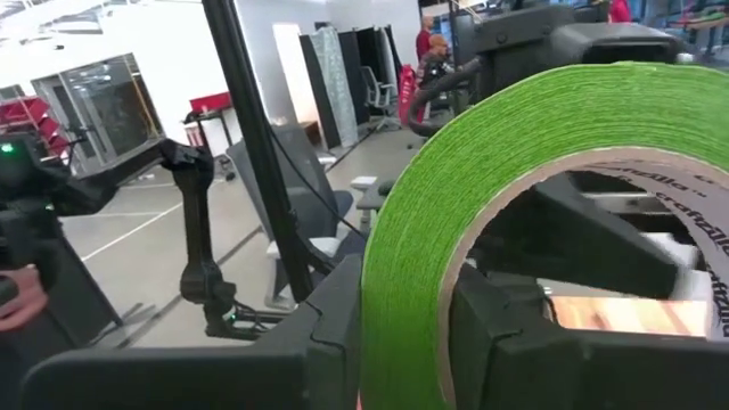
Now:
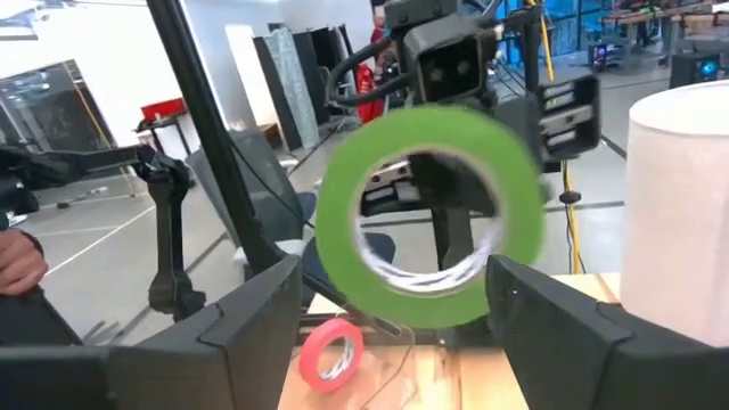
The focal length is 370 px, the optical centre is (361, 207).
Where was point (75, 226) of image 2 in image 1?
[123, 210]
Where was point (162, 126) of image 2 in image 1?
[207, 119]
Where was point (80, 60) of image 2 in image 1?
[137, 54]
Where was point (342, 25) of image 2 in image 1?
[388, 26]
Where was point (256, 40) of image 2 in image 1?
[302, 38]
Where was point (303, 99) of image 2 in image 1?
[344, 98]
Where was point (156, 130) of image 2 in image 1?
[202, 122]
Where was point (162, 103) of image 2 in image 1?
[209, 96]
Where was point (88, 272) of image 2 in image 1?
[131, 255]
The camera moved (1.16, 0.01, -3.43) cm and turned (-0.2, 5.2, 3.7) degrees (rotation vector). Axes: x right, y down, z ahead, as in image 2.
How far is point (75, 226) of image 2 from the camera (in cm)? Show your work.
Same point in image 1: (123, 210)
Lens distortion: small
With the camera's turn undone = (123, 210) rotated by (0.2, -5.2, -3.7) degrees = (73, 226)
Shift in x = 73 - 75 = -2 px, too small to triangulate
Estimated depth ≈ 468.8 cm
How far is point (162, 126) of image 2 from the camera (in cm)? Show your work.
Same point in image 1: (207, 119)
Lens distortion: small
With the camera's turn undone = (207, 119) rotated by (0.2, -5.2, -3.7) degrees = (160, 125)
Shift in x = 160 - 162 = -2 px, too small to triangulate
Estimated depth ≈ 516.0 cm
